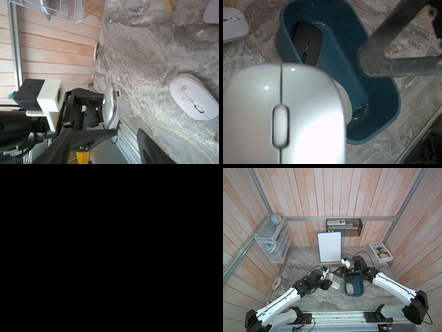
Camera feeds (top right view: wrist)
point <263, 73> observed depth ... 6.5 centimetres
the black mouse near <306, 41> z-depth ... 32.8 centimetres
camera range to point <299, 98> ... 6.8 centimetres
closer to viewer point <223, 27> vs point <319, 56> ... point <223, 27>
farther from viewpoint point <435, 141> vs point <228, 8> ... point <435, 141>
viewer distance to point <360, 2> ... 49.5 centimetres
